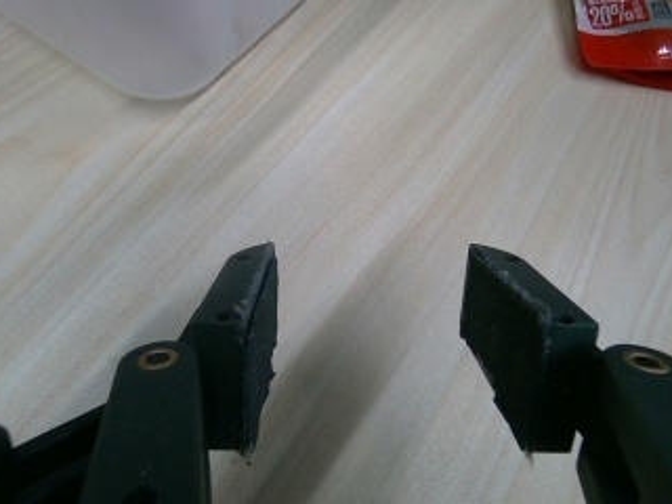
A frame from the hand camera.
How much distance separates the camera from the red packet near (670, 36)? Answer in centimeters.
19.2 centimeters
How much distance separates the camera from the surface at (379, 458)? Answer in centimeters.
12.3 centimeters
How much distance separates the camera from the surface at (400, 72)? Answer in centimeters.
18.0 centimeters
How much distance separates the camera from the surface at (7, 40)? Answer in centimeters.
15.5 centimeters
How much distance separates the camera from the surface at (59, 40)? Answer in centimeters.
15.5 centimeters
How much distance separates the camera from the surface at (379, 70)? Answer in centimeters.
17.9 centimeters
